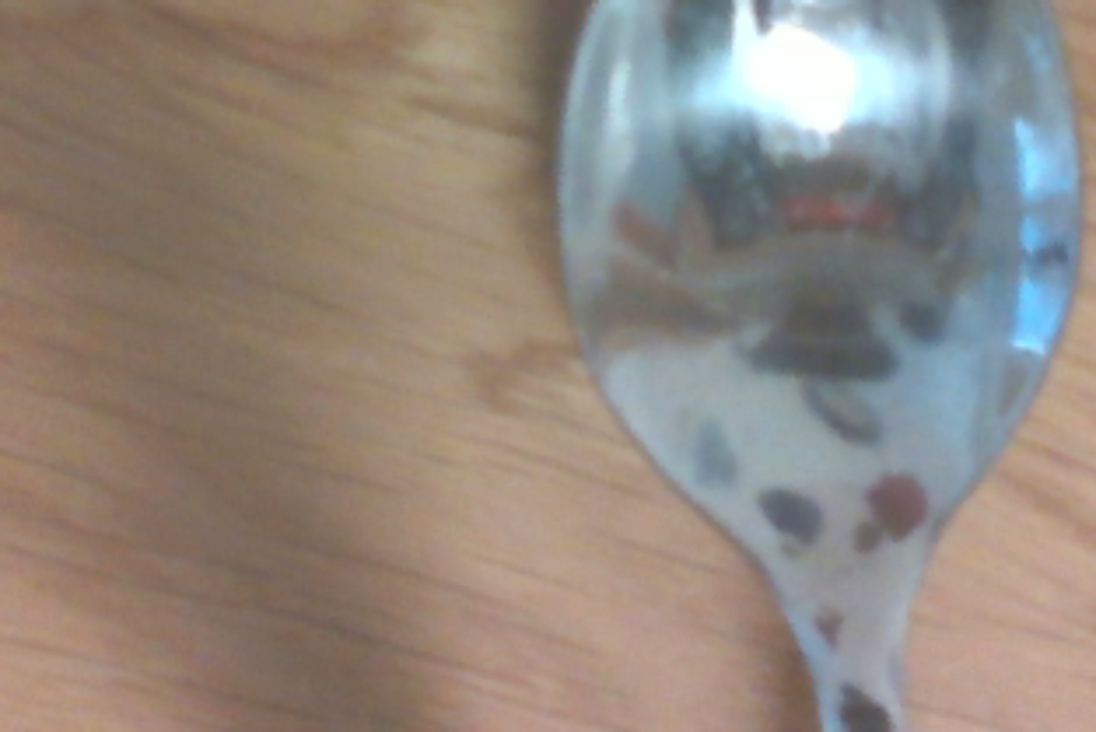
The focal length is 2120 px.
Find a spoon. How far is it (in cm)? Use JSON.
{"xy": [817, 187], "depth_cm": 14.4}
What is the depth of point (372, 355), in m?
0.161
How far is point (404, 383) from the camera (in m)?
0.161
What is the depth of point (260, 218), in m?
0.160
